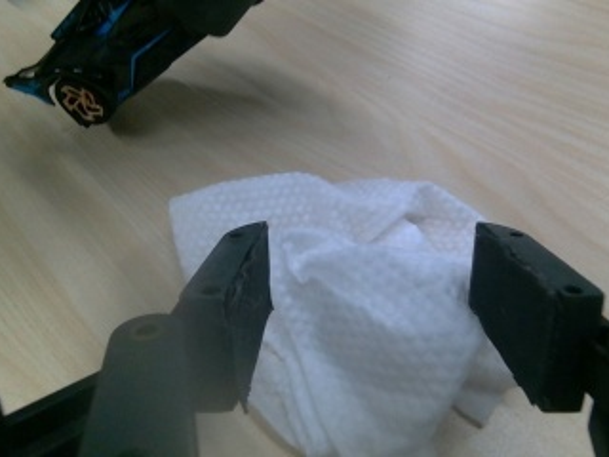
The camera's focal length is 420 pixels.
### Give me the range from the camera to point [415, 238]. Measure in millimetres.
about 131 millimetres

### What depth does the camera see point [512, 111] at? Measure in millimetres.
about 183 millimetres

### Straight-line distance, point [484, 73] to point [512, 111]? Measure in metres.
about 0.030 metres

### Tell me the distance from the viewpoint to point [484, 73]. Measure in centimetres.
about 20.0 centimetres

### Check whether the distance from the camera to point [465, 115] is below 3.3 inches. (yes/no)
no

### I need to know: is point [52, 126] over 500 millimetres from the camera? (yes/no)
no

